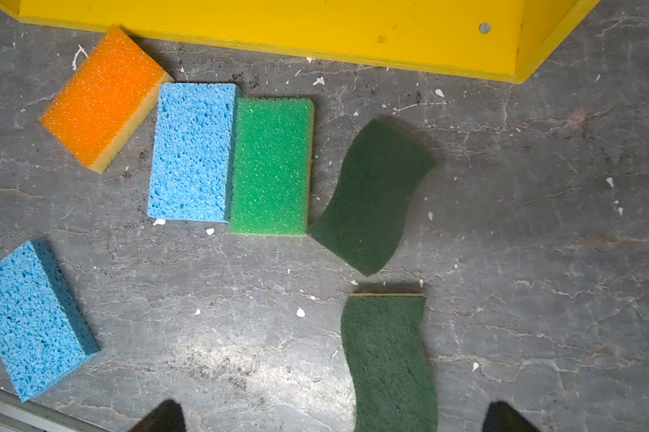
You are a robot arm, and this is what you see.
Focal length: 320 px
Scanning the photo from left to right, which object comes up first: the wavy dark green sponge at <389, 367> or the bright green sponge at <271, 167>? the bright green sponge
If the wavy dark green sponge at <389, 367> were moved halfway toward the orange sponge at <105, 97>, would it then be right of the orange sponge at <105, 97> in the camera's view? yes
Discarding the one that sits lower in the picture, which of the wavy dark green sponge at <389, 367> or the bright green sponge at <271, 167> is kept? the bright green sponge
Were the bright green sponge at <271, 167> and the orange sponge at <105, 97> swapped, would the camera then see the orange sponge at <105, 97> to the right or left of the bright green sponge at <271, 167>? right
